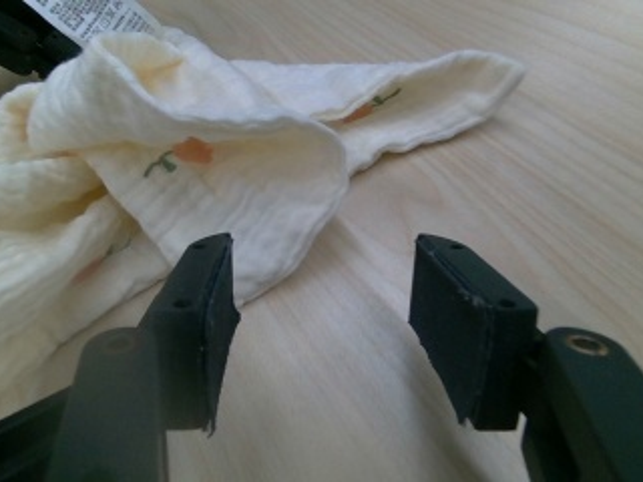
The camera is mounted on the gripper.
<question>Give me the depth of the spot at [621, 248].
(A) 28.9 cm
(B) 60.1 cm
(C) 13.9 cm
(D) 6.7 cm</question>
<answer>(C)</answer>
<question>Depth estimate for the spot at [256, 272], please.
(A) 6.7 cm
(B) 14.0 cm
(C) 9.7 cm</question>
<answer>(B)</answer>
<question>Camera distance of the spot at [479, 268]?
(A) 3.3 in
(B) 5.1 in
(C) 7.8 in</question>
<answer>(A)</answer>
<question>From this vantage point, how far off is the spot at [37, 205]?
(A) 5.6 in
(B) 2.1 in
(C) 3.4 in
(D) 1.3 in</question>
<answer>(A)</answer>
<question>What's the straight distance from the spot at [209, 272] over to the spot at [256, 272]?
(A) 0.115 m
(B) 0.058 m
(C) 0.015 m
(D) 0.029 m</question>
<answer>(B)</answer>
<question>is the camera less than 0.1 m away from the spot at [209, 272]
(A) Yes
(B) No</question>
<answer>(A)</answer>
